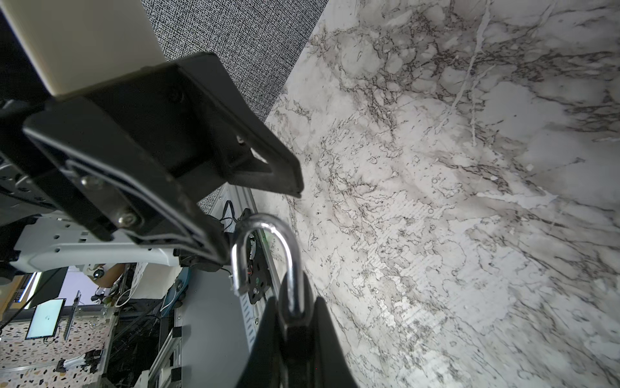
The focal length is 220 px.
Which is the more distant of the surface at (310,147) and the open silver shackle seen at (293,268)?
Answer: The surface at (310,147).
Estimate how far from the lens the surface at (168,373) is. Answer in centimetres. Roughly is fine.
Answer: About 66 centimetres.
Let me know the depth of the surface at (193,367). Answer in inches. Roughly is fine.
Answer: About 22 inches.
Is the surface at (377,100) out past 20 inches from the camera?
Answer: Nope.
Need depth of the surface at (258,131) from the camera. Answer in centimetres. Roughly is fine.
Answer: About 9 centimetres.
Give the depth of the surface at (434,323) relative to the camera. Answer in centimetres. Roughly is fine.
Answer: About 20 centimetres.
